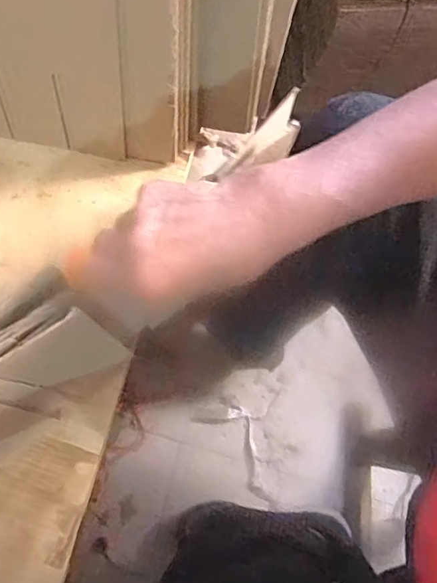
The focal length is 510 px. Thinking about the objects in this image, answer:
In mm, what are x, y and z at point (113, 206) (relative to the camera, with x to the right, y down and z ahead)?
(-115, -96, 542)

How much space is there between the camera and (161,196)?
0.301 m

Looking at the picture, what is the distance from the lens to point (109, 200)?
0.541m

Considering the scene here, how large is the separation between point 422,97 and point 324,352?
611mm

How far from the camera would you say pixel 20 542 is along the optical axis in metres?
0.482

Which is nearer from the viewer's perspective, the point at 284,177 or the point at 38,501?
the point at 284,177

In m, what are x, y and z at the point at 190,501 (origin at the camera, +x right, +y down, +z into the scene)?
(-0.046, 0.306, 0.817)

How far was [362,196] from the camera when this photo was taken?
305mm

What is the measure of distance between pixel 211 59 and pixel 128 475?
611 millimetres

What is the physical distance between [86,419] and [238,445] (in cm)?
39.0

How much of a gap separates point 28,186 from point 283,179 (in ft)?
1.159

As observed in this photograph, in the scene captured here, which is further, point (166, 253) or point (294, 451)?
point (294, 451)

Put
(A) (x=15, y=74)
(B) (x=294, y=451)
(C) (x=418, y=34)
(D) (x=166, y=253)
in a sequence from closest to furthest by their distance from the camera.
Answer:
1. (D) (x=166, y=253)
2. (A) (x=15, y=74)
3. (C) (x=418, y=34)
4. (B) (x=294, y=451)

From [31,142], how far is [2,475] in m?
0.347

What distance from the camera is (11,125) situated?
0.543 meters

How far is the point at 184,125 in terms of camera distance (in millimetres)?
527

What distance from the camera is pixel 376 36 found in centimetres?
67.3

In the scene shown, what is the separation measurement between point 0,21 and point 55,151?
0.504 feet

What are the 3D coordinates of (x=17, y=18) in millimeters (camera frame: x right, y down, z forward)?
(-183, -249, 426)

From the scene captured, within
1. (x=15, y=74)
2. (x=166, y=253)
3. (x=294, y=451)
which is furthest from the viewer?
(x=294, y=451)

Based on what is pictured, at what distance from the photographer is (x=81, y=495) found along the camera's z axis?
1.609 ft

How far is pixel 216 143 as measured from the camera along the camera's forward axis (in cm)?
64.6

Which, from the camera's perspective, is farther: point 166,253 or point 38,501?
point 38,501
